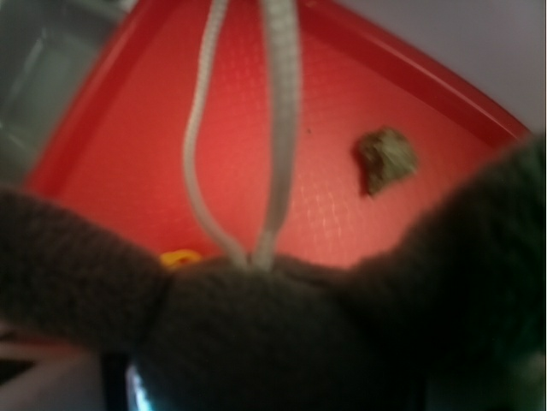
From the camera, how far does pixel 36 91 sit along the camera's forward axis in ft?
0.738

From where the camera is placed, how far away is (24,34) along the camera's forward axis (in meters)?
0.223

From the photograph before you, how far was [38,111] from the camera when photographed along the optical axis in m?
0.225

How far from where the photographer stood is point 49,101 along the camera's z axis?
22.5 cm

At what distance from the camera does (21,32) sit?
223 mm

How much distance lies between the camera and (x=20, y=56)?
226 millimetres

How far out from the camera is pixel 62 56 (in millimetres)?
222

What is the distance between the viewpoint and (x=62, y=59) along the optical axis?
0.727 ft

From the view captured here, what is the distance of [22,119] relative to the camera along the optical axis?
0.743 ft
